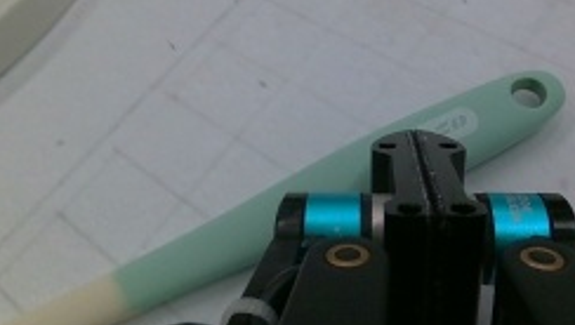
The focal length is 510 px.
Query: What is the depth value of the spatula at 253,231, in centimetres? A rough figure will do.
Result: 10 cm
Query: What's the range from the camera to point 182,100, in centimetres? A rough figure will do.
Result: 14 cm
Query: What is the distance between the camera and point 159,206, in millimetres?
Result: 126 mm
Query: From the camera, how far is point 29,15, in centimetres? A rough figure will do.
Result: 16 cm
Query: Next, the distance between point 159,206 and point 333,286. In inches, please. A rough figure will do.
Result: 3 in
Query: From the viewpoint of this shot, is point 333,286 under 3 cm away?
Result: no
